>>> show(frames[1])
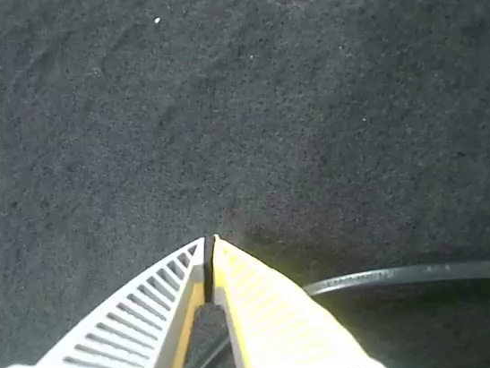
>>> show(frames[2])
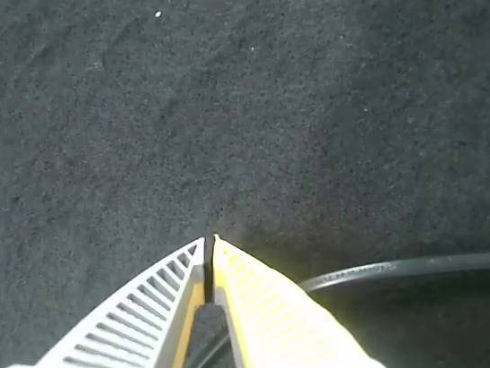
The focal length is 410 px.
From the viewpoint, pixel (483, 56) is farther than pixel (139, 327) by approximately 3.2cm.
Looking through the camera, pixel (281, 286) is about 9.9cm away.
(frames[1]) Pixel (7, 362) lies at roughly 15.4cm from the camera.
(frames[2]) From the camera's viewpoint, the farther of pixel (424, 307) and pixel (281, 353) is pixel (424, 307).
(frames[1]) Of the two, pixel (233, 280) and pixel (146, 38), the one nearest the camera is pixel (233, 280).
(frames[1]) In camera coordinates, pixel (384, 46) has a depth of 12.6cm.
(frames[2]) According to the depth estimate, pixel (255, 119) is 13.5cm from the camera.
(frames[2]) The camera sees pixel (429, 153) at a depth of 12.2cm.
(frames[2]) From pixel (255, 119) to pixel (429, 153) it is 5.3cm.
